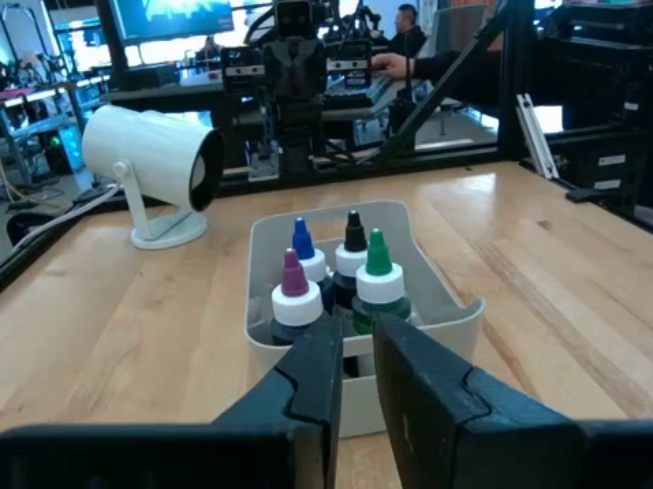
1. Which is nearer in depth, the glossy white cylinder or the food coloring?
food coloring
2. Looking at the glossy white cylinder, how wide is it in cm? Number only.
15.7
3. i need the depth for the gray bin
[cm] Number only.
24.9
